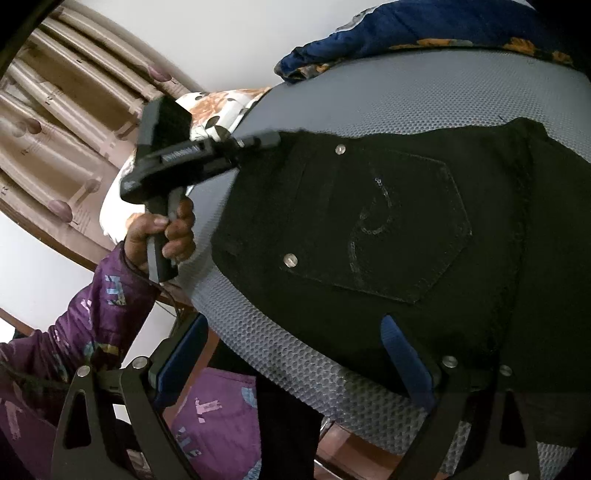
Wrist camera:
Query: What's the distance to the surface at (x=301, y=328) from the camera position? Reply in plain English.
Result: Maybe 165 millimeters.
Query: For this photo, is the surface at (x=245, y=280) or the surface at (x=382, y=399) closer to the camera? Reply in plain English.
Result: It looks like the surface at (x=382, y=399) is nearer.
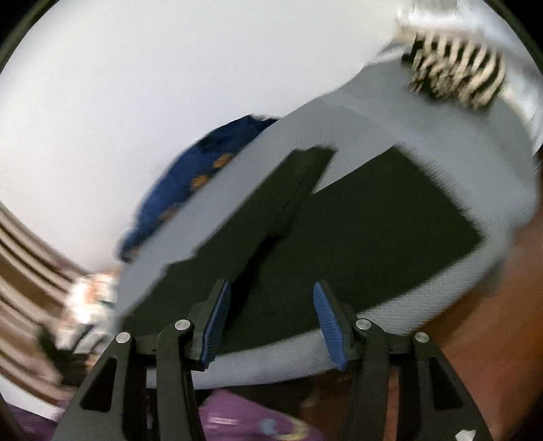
Query: What's the distance to the surface at (x=403, y=116) from the camera position? Reply in plain English.
Result: Maybe 303 millimeters.
Query: For this photo, is the surface at (x=259, y=237) or the surface at (x=212, y=304) closer to the camera? Reply in plain English.
Result: It looks like the surface at (x=212, y=304) is nearer.
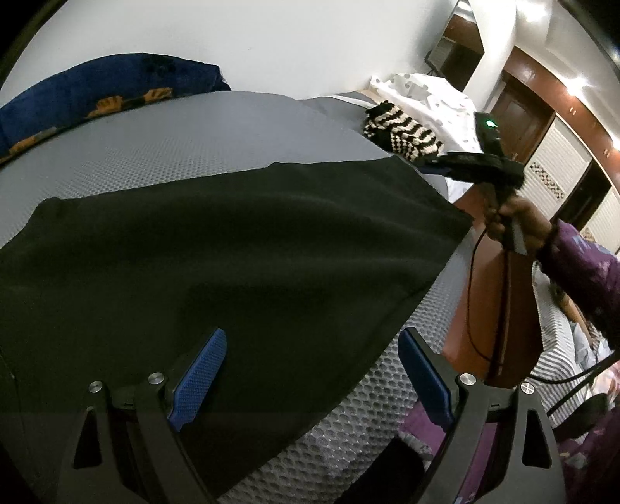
Query: What's the distance to the surface at (x=464, y=116) from the camera position? Reply in plain English.
Result: Maybe 811 millimeters.
Query: For this photo, is the surface at (x=443, y=264) or the surface at (x=150, y=356) closer to the camera? Reply in plain English.
Result: It looks like the surface at (x=150, y=356) is nearer.
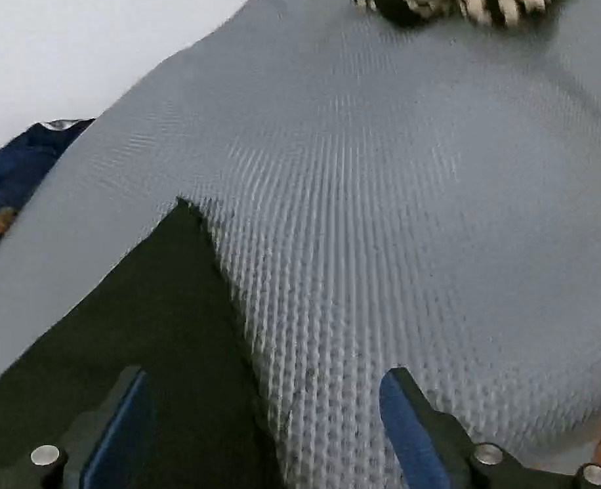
Query: What's the distance to the surface at (x=190, y=49) from the camera position? Reply in plain English.
Result: Maybe 488 millimeters.
Query: For this photo, is the surface at (x=375, y=249) or the surface at (x=531, y=360) closer to the camera? Reply in plain English.
Result: It looks like the surface at (x=531, y=360) is nearer.
